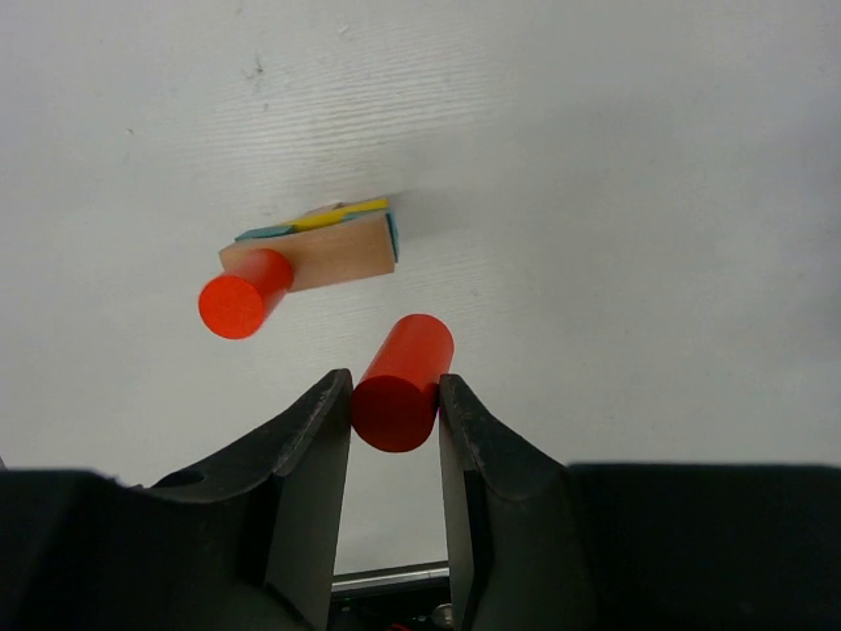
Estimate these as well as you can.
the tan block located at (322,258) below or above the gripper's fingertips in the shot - Above.
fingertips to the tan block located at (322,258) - 3.8 in.
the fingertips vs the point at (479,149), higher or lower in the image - Lower.
